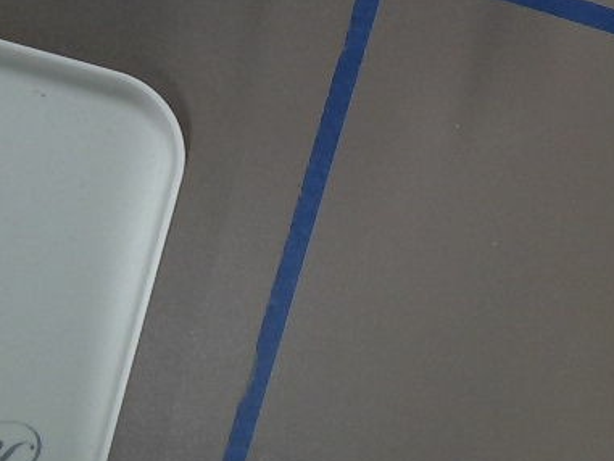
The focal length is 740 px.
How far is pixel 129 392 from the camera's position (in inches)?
13.15

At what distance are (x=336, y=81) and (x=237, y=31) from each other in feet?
0.154

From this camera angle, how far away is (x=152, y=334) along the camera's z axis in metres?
0.330

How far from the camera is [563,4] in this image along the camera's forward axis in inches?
12.48

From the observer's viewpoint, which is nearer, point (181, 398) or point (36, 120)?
point (36, 120)

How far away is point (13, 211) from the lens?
312 mm

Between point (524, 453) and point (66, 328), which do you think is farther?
point (524, 453)

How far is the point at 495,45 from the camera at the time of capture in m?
0.320

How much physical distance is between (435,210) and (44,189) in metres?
0.169

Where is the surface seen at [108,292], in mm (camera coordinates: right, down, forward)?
(-86, 27, 323)

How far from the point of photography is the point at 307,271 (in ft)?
1.090

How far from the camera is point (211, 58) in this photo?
1.016 feet

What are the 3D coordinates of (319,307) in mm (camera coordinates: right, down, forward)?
(6, 34, 336)

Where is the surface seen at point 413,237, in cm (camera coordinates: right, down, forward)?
(4.7, 0.3, 33.3)

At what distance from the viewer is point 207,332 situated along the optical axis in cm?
33.4

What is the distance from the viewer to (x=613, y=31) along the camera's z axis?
0.321 meters

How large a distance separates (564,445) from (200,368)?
175mm

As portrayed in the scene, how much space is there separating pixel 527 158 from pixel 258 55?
128 mm

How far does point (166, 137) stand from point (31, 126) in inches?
2.20

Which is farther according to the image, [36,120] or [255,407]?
[255,407]

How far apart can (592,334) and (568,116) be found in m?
0.102
